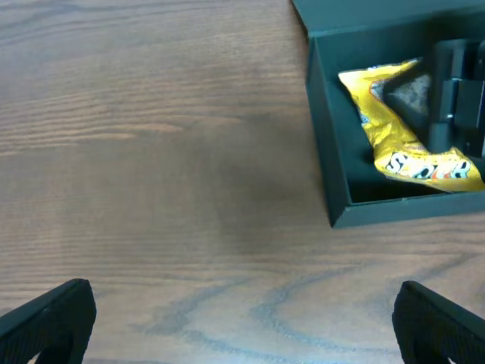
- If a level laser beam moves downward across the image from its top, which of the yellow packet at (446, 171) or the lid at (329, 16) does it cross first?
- the lid
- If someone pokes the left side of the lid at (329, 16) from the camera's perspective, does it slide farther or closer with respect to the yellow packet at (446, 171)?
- closer
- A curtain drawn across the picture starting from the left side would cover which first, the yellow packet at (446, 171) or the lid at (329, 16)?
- the lid
